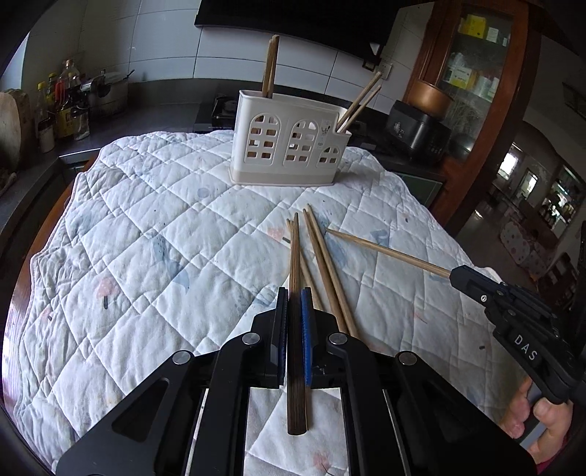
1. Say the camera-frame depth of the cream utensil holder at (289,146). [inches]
Around 12.9in
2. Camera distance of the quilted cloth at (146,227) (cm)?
Around 23.6cm
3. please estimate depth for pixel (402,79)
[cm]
Around 100.6cm
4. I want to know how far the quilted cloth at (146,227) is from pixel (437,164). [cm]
Around 123.1cm
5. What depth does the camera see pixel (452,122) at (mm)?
Around 903mm
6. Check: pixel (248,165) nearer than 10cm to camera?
No
